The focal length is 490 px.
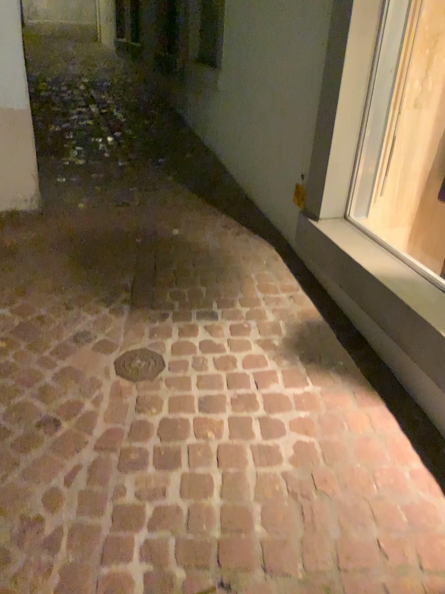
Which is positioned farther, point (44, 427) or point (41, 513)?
point (44, 427)

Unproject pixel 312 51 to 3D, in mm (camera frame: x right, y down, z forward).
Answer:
(449, -1177, 2420)

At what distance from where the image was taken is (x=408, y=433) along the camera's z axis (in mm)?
1673

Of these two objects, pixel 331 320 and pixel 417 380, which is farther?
pixel 331 320

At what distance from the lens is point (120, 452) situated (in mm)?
1558

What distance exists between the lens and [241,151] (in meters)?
3.54

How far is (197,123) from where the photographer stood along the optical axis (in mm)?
4652

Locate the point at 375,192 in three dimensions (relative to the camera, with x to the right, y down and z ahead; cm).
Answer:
(80, -51, 255)

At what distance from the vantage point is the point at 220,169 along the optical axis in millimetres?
3916

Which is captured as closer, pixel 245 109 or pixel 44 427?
pixel 44 427

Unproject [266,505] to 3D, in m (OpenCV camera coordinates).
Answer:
(0.13, 0.62, 1.42)

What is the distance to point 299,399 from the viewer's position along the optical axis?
1790 millimetres

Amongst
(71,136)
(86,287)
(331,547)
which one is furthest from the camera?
(71,136)

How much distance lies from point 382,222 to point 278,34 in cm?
120

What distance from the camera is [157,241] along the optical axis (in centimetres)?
281

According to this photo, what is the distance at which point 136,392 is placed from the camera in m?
1.79

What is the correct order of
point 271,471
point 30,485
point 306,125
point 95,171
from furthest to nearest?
point 95,171, point 306,125, point 271,471, point 30,485

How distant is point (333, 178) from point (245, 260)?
24.4 inches

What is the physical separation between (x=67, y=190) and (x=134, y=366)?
6.05 ft

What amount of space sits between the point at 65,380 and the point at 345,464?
1.01 meters

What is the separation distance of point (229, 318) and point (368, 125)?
114cm

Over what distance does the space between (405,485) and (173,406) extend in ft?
2.59

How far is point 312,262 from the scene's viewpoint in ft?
8.43
